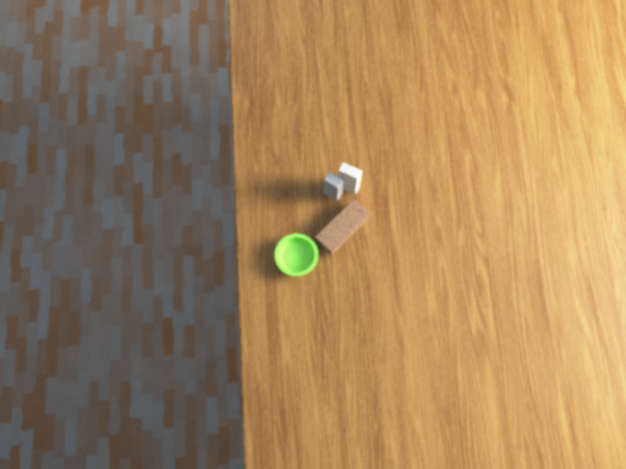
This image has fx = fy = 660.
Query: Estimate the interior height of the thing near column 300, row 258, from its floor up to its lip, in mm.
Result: 13 mm.
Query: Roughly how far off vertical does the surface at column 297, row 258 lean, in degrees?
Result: 90 deg.
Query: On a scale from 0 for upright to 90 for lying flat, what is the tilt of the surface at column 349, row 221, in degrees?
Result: 89 deg.
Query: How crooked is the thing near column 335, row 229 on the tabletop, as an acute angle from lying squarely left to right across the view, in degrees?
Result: 46 deg.
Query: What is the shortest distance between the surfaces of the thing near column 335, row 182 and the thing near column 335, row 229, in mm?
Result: 20 mm.
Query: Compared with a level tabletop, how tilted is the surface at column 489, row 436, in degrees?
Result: 0 deg.
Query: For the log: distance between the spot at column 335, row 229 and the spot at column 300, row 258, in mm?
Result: 67 mm.
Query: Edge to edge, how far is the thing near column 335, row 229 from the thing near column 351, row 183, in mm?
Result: 13 mm.
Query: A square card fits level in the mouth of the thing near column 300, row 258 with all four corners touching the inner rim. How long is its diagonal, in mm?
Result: 53 mm.
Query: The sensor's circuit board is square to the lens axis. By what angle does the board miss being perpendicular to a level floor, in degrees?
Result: 74 deg.
